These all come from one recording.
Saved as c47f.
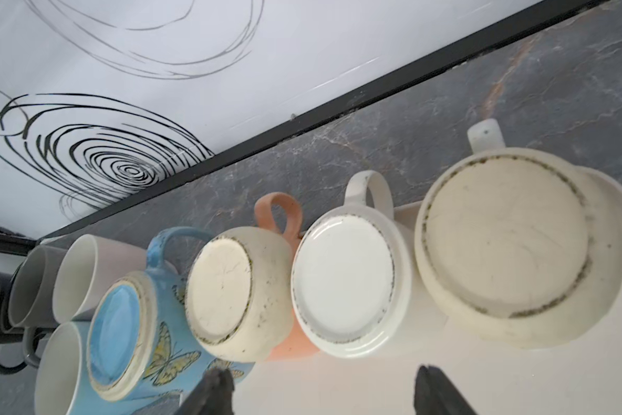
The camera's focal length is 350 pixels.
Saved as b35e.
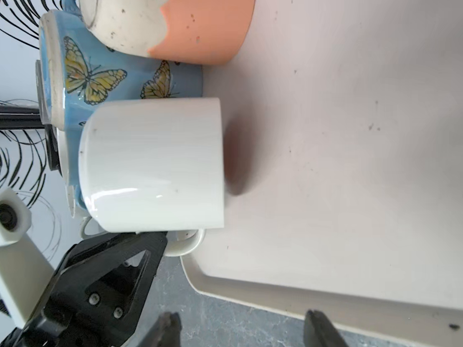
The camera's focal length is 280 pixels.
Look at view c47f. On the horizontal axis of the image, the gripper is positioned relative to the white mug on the right.
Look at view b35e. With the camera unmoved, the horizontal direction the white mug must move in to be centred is right.
